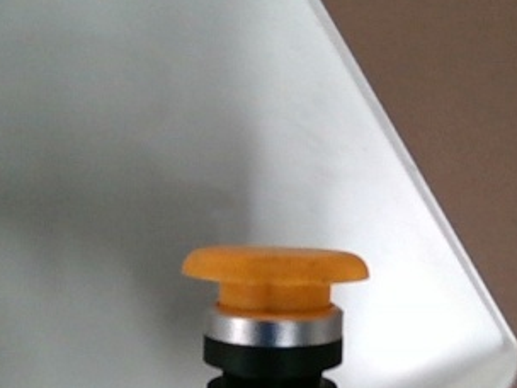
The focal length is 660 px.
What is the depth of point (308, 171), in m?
0.26
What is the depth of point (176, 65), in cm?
25.2
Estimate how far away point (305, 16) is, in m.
0.26
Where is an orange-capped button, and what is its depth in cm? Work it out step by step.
Location: (267, 281)
Opposite edges: (273, 319), (276, 247)
Apparent span = sqrt((276 - 273)**2 + (319 - 247)**2) = 72 px
Actual span ~ 1.6 cm
Distance from the camera = focal length * actual span / apparent span = 660 * 1.6 / 72 = 14.7 cm
